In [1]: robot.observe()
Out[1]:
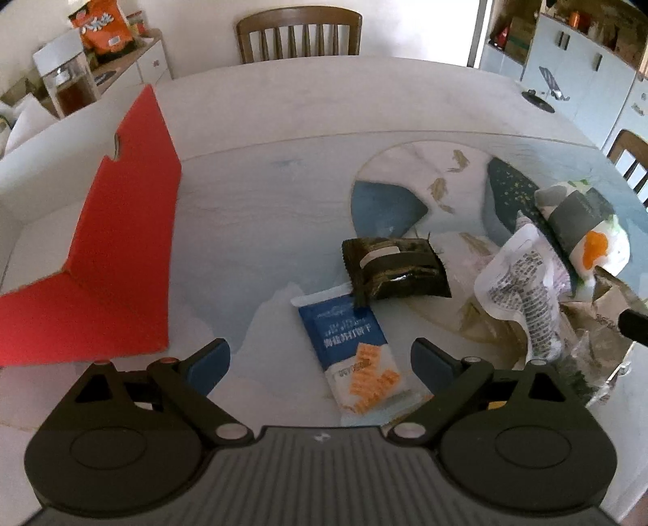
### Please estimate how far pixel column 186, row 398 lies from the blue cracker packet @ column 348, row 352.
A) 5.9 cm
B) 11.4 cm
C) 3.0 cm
B

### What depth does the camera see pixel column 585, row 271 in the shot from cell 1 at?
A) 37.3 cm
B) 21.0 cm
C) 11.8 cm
B

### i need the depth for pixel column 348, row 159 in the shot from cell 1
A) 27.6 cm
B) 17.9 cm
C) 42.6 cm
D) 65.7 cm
A

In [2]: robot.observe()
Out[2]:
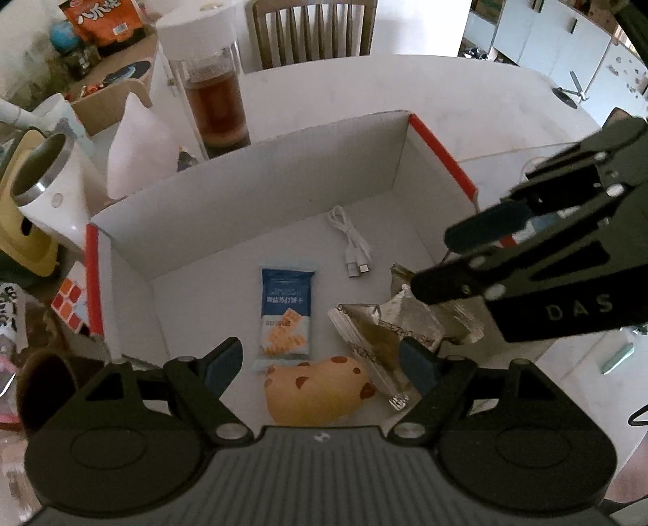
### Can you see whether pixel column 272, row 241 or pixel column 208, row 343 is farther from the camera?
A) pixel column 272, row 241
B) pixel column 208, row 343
A

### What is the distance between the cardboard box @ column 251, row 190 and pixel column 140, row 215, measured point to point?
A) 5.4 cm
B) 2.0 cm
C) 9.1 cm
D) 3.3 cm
C

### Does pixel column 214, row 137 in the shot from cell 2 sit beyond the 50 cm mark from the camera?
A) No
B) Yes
A

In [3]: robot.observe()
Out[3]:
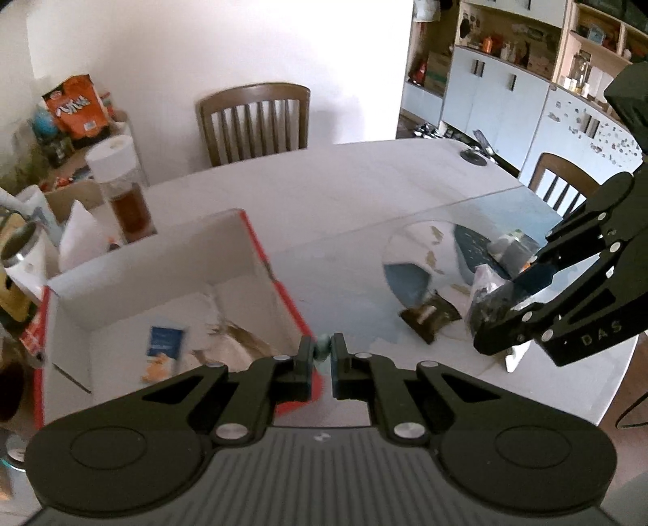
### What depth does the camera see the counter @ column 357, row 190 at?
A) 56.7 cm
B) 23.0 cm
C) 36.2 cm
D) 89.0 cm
A

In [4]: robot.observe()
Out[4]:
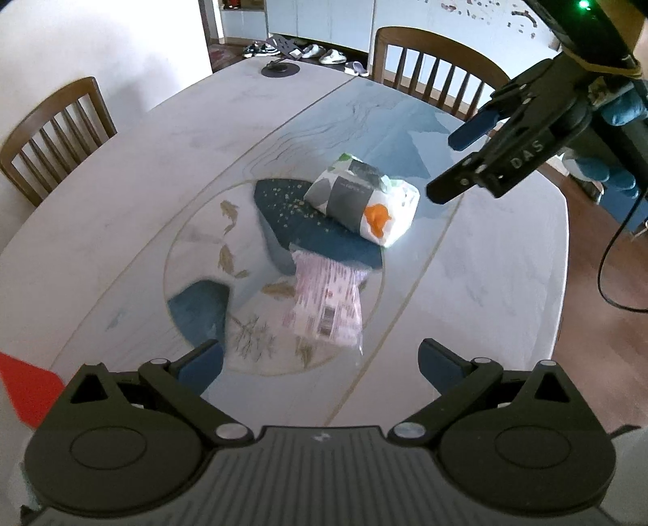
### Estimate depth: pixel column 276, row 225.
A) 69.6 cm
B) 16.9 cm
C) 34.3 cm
C

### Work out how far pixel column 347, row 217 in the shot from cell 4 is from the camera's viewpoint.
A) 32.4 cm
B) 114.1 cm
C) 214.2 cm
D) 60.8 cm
A

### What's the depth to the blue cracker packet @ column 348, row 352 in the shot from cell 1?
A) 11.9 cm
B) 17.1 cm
B

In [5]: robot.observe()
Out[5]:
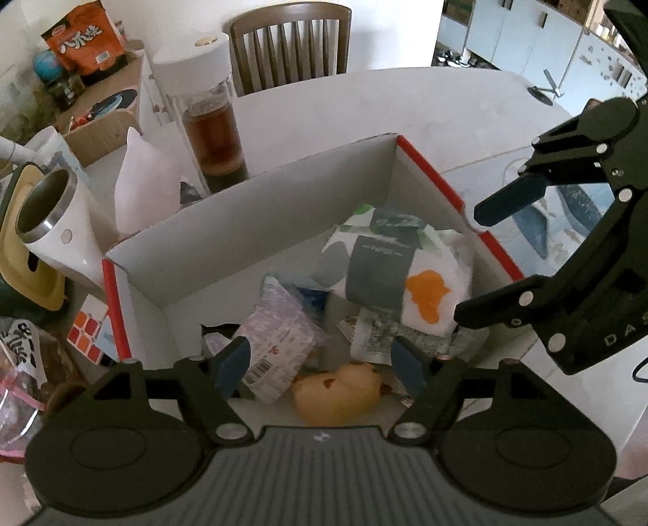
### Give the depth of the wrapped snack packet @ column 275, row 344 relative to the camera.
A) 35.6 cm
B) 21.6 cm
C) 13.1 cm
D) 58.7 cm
B

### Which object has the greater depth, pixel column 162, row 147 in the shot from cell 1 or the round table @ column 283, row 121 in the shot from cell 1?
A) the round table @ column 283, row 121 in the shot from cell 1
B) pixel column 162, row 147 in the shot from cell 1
A

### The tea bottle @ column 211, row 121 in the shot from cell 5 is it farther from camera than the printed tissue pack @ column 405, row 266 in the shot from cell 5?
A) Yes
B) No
A

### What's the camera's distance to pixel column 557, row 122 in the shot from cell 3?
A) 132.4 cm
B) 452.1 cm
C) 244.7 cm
A

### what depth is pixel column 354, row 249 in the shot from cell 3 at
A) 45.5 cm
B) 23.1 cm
A

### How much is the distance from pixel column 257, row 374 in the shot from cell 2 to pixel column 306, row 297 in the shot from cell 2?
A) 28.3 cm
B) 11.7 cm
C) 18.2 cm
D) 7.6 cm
D

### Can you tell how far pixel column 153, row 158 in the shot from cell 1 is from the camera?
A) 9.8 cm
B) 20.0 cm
B

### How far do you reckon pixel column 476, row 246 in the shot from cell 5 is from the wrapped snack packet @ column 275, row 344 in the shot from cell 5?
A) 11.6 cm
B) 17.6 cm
B

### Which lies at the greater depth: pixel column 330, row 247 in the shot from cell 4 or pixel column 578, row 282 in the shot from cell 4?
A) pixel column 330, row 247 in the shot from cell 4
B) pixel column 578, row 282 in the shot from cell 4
B

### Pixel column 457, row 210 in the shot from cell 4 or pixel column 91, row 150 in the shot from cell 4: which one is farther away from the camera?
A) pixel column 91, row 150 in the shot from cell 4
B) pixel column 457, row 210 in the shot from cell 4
A

